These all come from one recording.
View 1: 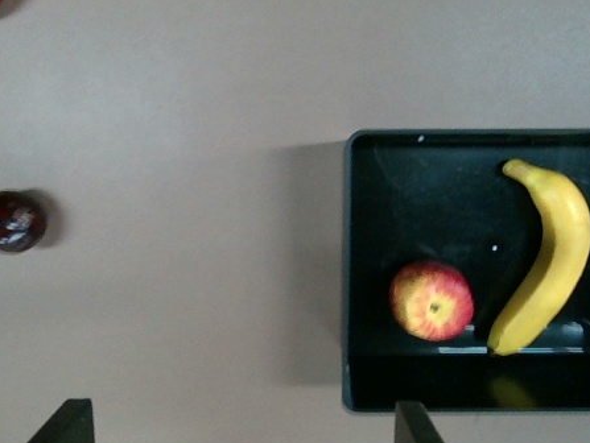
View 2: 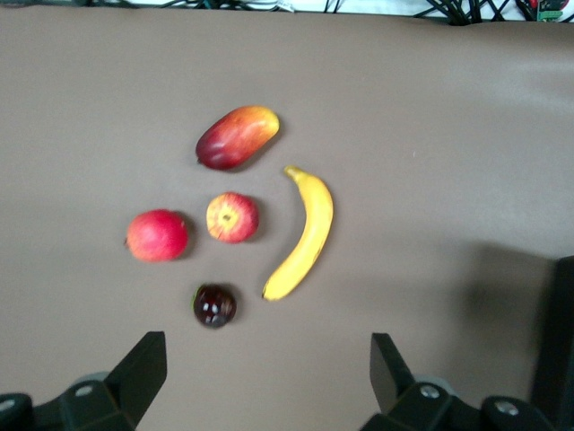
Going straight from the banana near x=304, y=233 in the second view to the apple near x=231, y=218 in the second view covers 10cm.
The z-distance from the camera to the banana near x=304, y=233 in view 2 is 48cm.
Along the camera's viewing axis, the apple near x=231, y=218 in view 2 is 45cm out.
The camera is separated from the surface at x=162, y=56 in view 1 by 48cm.
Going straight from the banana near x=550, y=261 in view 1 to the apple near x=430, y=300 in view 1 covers 12cm.
